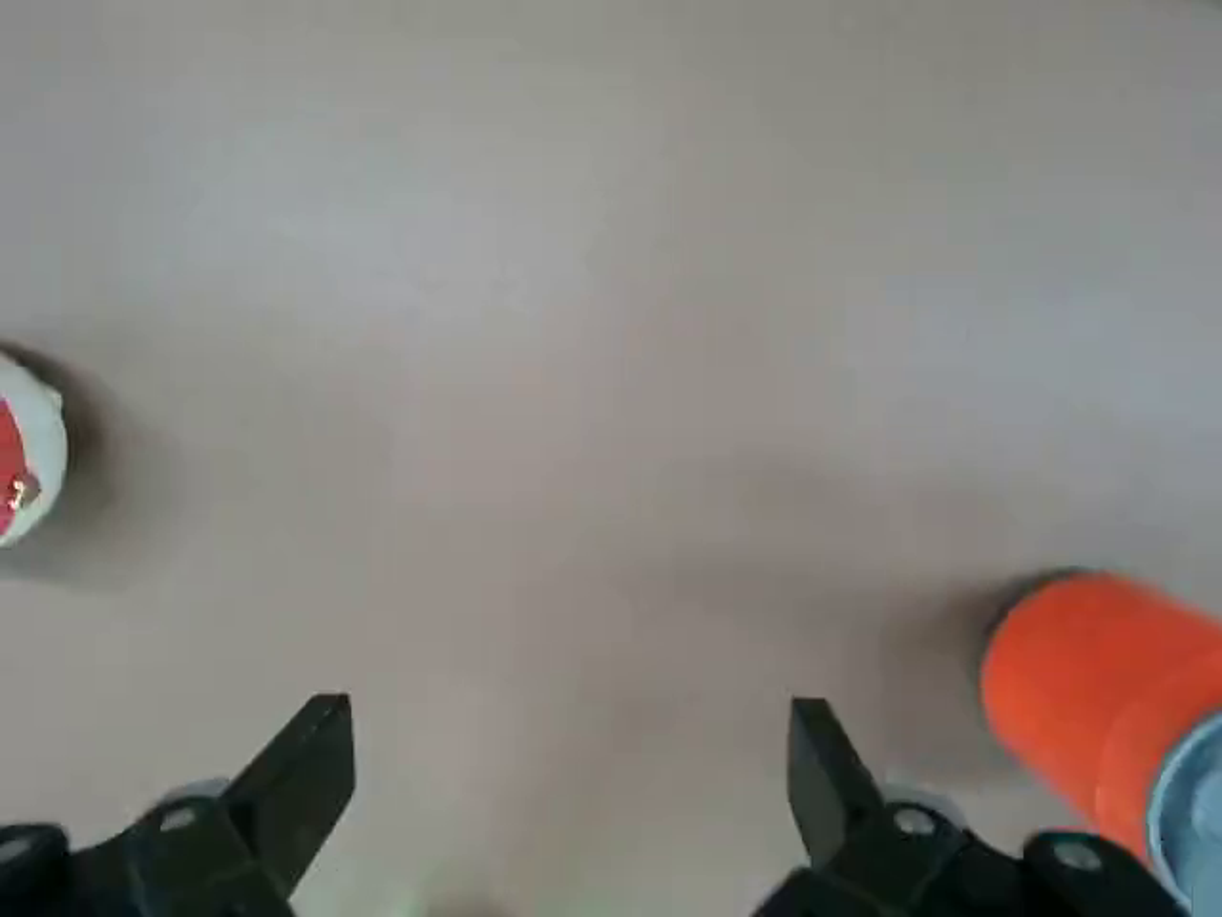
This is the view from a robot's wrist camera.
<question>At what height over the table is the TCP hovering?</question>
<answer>18.5 inches</answer>
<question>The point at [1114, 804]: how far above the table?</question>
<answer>7.2 inches</answer>
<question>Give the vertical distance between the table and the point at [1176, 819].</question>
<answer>8.5 inches</answer>
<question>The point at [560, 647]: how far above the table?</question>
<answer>0.0 inches</answer>
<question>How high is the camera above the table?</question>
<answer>24.3 inches</answer>
